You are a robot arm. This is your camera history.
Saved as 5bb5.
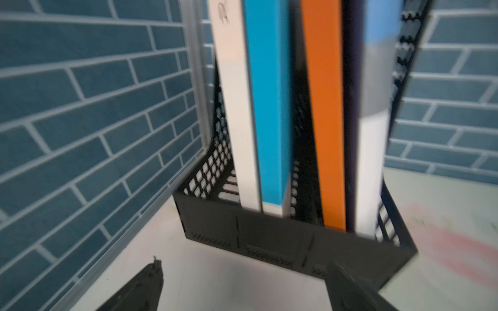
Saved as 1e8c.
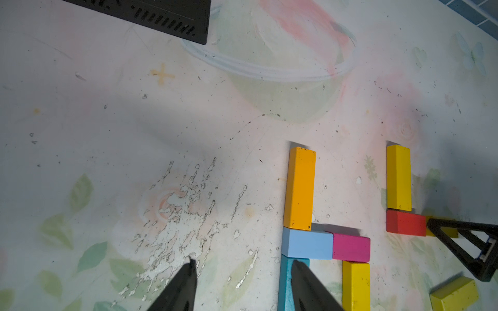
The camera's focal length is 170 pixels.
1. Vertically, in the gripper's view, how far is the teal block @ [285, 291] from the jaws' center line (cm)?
down 11.3
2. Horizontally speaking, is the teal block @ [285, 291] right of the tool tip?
yes
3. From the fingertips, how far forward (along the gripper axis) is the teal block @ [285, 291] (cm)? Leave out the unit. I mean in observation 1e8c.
4.7
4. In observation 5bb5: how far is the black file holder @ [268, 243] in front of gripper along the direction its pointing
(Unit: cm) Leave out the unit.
7.9
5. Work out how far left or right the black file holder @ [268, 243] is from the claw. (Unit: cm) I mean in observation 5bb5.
right 2.8
